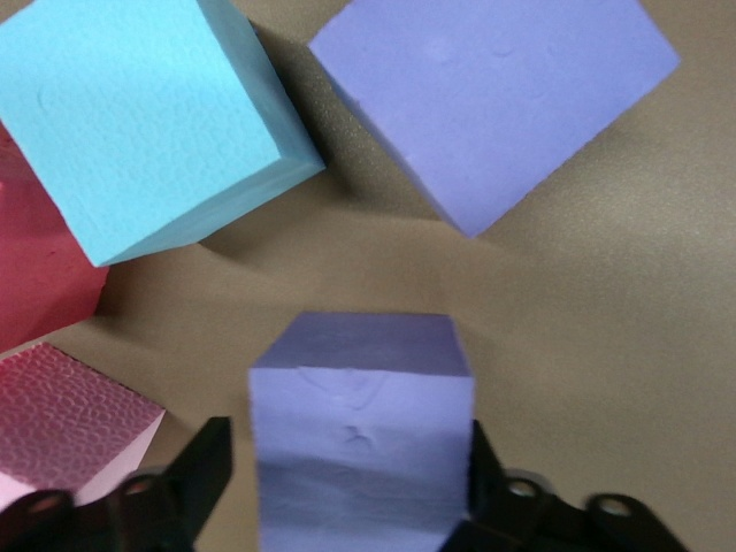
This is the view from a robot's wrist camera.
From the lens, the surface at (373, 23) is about 3.8 in away.
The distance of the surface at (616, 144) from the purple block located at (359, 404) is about 5.0 in.
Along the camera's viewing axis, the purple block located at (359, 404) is 4.7 in out.
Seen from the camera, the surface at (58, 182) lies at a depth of 4.4 in.
